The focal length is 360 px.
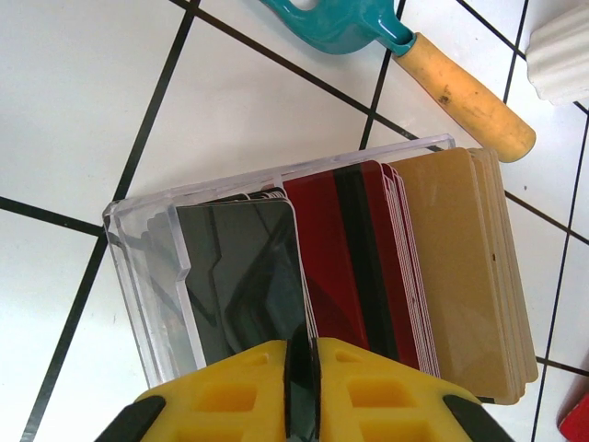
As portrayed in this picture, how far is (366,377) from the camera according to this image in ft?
0.23

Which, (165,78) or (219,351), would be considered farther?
(165,78)

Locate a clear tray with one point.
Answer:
[139,267]

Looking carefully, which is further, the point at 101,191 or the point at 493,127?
the point at 493,127

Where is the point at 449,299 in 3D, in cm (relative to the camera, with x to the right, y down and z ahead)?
(5.1, 2.5, 11.9)

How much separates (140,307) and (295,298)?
79 millimetres

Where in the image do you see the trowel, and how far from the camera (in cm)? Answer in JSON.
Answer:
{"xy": [442, 78], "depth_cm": 19.5}

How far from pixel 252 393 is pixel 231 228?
0.05m

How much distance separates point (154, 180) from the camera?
0.476 ft

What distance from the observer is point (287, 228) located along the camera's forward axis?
0.305 feet

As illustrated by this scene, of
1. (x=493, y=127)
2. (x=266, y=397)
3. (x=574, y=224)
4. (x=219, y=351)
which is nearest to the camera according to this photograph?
(x=266, y=397)

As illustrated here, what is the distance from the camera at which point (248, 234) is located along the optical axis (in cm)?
9.8

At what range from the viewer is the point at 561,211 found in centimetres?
27.3

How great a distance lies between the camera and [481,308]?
0.12 m

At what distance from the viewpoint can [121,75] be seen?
140mm

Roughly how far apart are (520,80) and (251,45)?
0.20 metres

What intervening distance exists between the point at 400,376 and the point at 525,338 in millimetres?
83

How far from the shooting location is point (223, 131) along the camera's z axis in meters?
0.16

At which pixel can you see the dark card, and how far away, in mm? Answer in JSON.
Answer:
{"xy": [240, 276], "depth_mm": 100}

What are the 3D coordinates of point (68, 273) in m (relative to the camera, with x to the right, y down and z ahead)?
(-0.082, 0.018, 0.132)

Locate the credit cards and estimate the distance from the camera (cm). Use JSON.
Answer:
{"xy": [317, 249], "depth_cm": 11.9}
